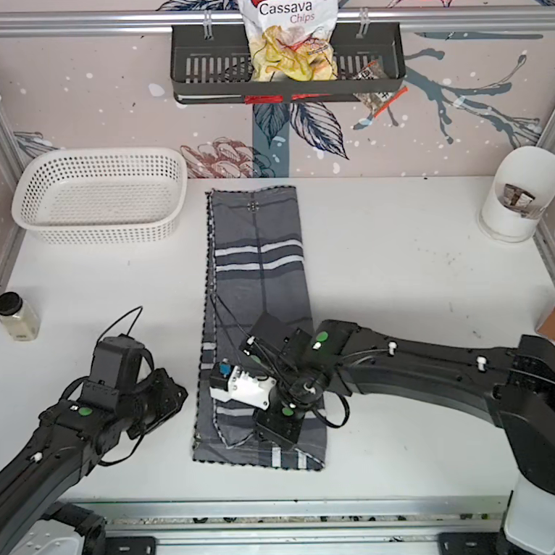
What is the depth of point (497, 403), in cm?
46.6
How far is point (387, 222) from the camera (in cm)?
116.1
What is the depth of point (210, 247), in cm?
111.9
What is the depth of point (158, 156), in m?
1.21
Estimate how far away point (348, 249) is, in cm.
111.9
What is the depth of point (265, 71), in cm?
88.9
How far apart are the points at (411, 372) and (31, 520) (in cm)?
40.7
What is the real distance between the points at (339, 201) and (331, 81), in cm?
37.1
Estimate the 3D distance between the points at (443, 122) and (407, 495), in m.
0.77
